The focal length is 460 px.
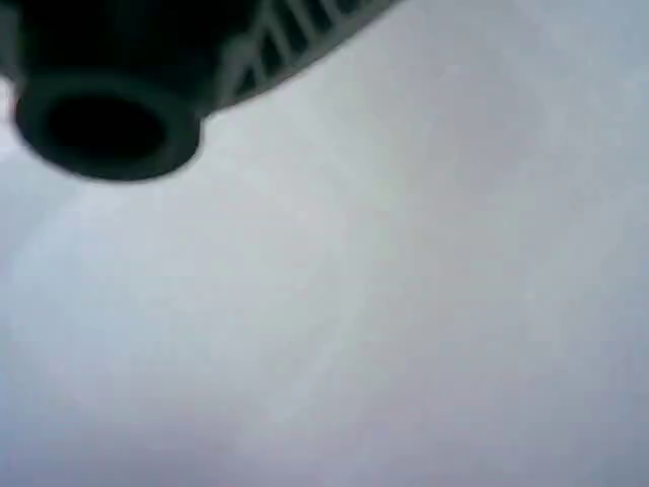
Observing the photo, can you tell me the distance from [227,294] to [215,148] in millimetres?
69

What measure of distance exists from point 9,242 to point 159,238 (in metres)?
0.07

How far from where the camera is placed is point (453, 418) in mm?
242

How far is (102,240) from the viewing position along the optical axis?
20.9 cm

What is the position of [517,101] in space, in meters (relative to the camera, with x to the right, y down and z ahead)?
(0.073, -0.057, 0.183)

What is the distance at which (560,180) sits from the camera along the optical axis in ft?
0.64

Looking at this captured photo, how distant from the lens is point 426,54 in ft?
0.58

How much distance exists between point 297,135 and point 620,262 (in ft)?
0.51

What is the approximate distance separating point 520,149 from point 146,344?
197 millimetres

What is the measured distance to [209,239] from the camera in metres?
0.21

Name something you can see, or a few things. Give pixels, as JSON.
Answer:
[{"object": "black sleeve", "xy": [106, 127]}]

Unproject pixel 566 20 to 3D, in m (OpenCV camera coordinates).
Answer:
(0.087, -0.084, 0.172)

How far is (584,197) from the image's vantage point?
0.20 meters

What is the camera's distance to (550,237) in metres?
0.20

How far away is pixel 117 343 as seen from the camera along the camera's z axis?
0.23m
